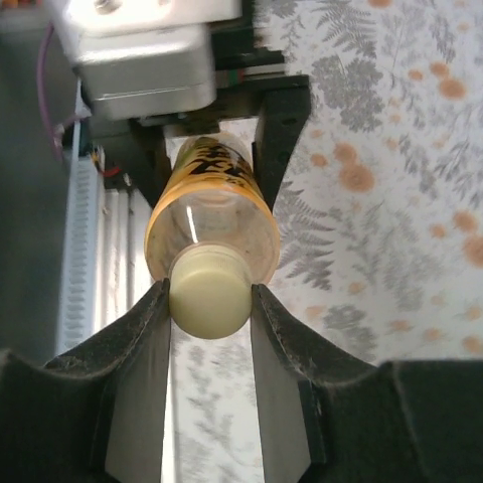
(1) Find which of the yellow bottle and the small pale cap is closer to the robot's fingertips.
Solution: small pale cap
